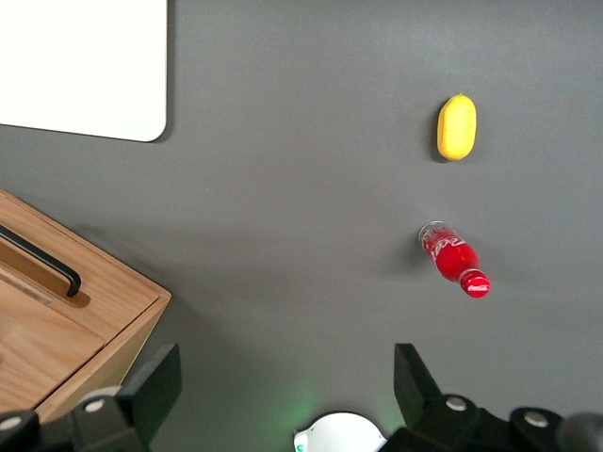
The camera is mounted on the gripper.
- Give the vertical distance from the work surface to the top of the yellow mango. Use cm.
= 5.0
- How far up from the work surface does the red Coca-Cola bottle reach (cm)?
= 18.9
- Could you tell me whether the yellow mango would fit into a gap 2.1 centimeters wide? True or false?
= False
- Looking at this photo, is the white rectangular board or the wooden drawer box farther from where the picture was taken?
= white rectangular board
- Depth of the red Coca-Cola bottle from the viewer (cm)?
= 43.5
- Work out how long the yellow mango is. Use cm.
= 8.5
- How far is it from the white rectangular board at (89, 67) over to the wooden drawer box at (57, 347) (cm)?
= 39.5
